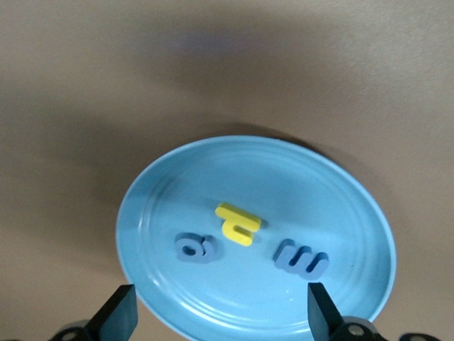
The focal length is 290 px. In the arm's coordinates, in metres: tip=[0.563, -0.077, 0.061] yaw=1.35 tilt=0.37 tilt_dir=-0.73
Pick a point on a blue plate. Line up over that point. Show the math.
Blue plate: pixel (239, 306)
Going straight down, the gripper lands at: (239, 234)
Error right in the picture: about -0.003 m
Error up in the picture: about -0.080 m
Picture right, in the arm's axes = (cos(yaw), sin(yaw)) = (cos(1.35), sin(1.35)) = (0.219, 0.976)
Picture up, in the arm's axes = (-sin(yaw), cos(yaw)) = (-0.976, 0.219)
Move = error right * picture right + error up * picture up = -0.003 * (0.219, 0.976) + (-0.080) * (-0.976, 0.219) = (0.077, -0.020) m
New position = tip + move = (0.563, -0.077) + (0.077, -0.020) = (0.640, -0.097) m
Length of the move = sqrt(0.077^2 + (-0.020)^2) = 0.080 m
Lined up already (within 0.02 m)? 0.080 >= 0.02, so no
